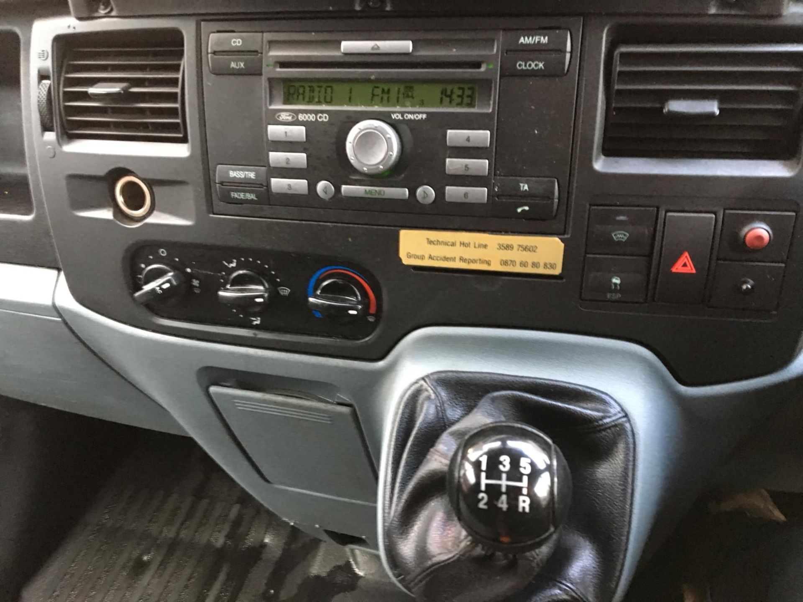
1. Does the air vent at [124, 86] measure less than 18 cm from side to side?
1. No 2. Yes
2. Yes
